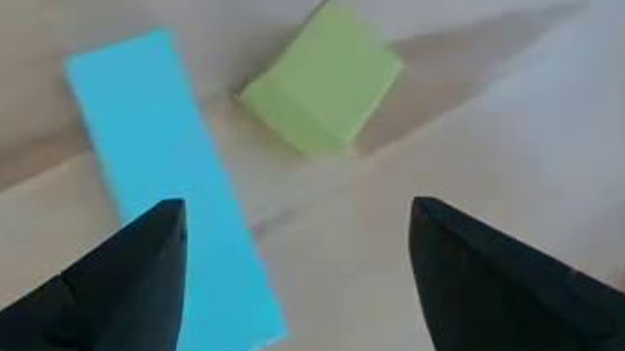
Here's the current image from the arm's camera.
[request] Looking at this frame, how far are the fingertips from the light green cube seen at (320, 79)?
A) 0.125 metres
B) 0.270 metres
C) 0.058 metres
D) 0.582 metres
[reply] C
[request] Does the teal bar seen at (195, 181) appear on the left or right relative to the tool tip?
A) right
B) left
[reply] B
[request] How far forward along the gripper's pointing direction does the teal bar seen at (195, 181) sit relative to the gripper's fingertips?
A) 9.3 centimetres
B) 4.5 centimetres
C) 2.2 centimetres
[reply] B
